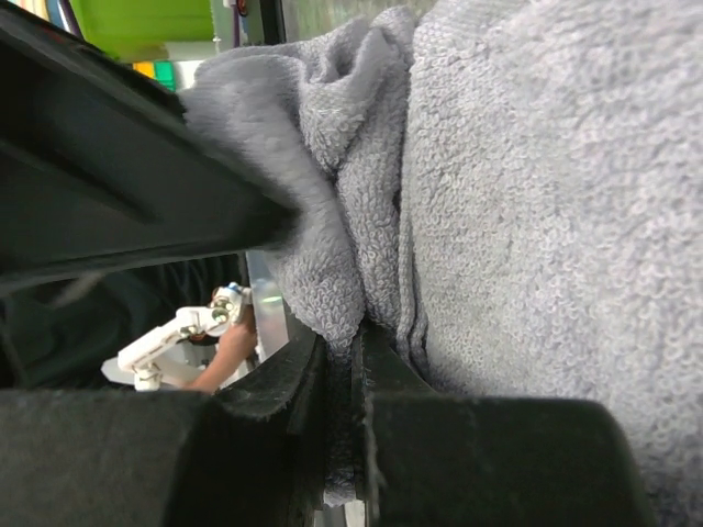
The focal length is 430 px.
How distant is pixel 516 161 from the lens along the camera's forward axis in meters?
0.084

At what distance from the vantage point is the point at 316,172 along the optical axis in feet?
0.370

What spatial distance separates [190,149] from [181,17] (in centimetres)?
103.4

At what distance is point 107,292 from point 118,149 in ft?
2.937

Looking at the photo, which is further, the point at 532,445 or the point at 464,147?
the point at 464,147

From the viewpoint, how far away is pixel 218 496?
0.037m

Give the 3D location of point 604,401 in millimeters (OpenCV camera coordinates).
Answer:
(42, 24, 73)

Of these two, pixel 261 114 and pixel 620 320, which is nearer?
pixel 620 320

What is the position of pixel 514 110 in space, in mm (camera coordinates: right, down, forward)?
(30, -29, 83)

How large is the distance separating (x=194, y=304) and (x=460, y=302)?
949 millimetres

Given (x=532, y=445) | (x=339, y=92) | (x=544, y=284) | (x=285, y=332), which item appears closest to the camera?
(x=532, y=445)

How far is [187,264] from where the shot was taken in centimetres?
95.1

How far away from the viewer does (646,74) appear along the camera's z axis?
60mm

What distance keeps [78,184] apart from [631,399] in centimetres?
12.1

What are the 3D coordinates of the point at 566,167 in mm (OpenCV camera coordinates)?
(36, -16, 74)

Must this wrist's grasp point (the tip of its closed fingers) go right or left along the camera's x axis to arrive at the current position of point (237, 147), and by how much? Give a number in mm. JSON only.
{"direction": "left", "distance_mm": 26}

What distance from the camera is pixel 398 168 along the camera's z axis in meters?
0.113

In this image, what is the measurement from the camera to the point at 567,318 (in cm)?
7.9

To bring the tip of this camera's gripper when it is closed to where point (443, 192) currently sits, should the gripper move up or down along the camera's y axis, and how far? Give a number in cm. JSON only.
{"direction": "up", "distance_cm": 3.5}

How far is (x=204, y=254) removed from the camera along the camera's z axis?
107 mm

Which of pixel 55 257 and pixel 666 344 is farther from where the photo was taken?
pixel 55 257

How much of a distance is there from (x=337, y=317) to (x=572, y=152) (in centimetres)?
6.9

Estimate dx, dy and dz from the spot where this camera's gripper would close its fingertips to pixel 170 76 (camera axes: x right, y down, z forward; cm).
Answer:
(-84.3, -84.6, 176.7)

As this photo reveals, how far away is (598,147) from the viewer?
0.068 meters

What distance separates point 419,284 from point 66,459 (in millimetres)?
99

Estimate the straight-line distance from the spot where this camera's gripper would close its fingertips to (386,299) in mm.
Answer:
32

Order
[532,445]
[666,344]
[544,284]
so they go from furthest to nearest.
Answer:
[544,284], [666,344], [532,445]
